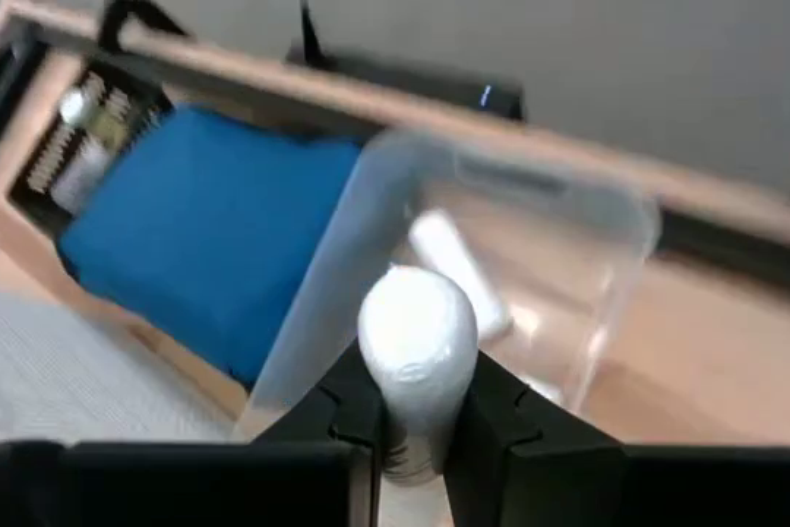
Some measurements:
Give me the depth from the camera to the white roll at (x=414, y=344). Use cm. 7.2cm
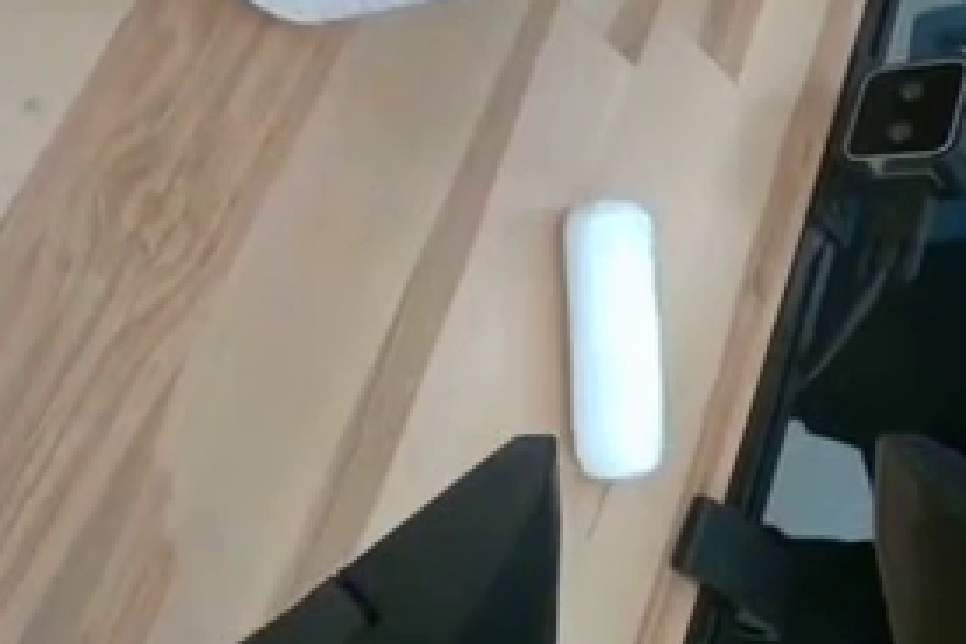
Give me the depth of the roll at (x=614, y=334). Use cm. 32.4cm
